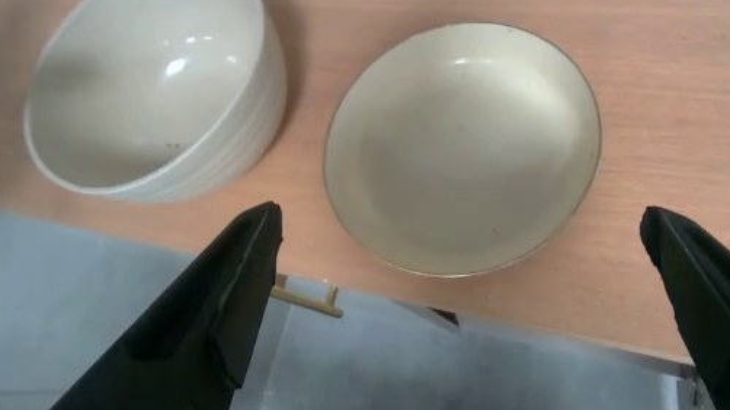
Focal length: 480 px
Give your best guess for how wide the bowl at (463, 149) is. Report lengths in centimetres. roughly 15.9 centimetres
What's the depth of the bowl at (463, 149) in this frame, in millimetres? roughly 294 millimetres
